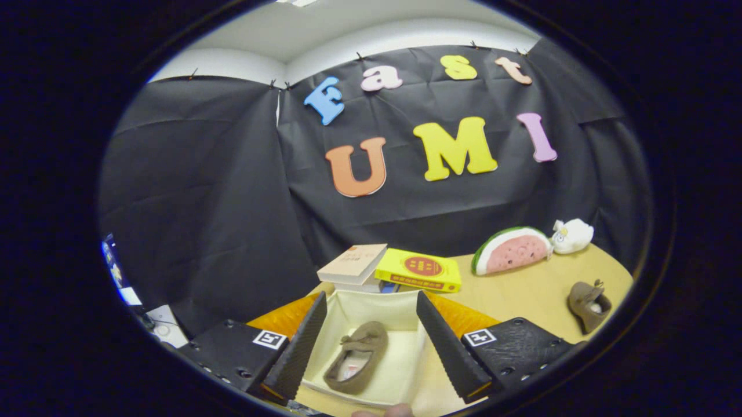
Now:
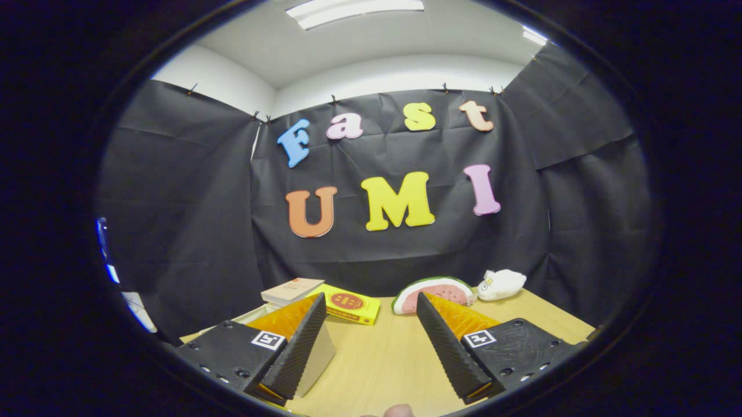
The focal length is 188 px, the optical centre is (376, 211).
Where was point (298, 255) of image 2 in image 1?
[349, 218]
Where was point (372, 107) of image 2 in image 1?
[405, 60]
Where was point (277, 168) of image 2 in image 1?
[309, 128]
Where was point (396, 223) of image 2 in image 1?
[458, 171]
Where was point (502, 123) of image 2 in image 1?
[538, 79]
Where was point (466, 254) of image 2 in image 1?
[530, 204]
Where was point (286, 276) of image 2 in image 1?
[336, 246]
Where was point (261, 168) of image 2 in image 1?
[290, 132]
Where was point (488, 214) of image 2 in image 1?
[547, 162]
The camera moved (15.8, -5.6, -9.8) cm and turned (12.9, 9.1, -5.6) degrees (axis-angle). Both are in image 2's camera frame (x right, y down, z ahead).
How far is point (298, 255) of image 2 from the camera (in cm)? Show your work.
In image 1: (349, 218)
Lens distortion: too large to triangulate
Depth by eye: about 99.3 cm
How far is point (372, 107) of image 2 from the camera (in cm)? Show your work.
In image 1: (405, 60)
Lens distortion: too large to triangulate
Depth by eye: about 103.8 cm
